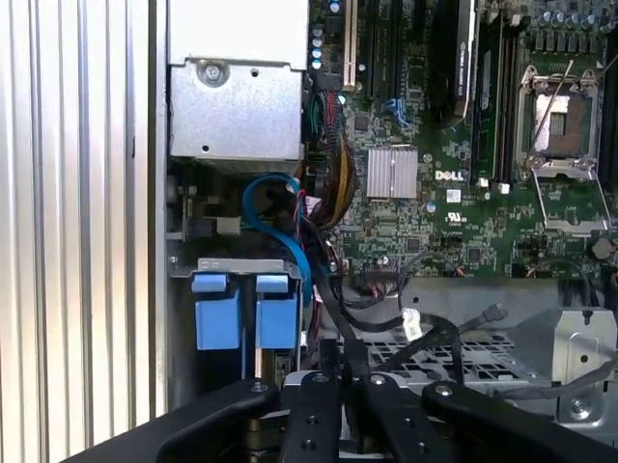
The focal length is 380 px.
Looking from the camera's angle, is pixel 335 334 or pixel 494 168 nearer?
pixel 494 168

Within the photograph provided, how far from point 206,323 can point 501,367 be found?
9.23 inches

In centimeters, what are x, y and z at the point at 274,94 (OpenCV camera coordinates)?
(-1.7, -6.9, 18.4)

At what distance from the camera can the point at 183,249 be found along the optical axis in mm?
211

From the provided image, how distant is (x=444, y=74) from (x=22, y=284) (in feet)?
1.31

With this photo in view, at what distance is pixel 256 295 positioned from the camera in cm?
20.4

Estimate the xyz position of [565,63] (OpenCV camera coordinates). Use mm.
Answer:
(228, -155, 337)

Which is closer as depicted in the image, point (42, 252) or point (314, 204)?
point (314, 204)

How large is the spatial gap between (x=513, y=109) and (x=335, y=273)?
21.0cm

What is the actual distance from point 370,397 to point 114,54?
36.1 centimetres

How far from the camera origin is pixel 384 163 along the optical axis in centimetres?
32.7

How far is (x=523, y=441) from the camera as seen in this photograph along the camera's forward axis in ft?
0.28

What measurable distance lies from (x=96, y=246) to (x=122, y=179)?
6.5 cm

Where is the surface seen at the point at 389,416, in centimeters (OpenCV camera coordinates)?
(2.0, 4.5, 9.4)

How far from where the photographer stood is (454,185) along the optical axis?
0.34 meters

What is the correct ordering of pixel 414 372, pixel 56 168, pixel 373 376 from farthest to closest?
pixel 56 168, pixel 414 372, pixel 373 376

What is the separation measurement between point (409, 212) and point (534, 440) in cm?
26.7

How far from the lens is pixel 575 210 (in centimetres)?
35.0

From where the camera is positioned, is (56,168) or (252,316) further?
(56,168)

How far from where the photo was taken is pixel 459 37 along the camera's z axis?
26.3 centimetres

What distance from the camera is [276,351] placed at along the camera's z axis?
0.681ft

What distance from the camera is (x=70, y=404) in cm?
35.1

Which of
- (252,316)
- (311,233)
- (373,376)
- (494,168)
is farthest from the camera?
(494,168)
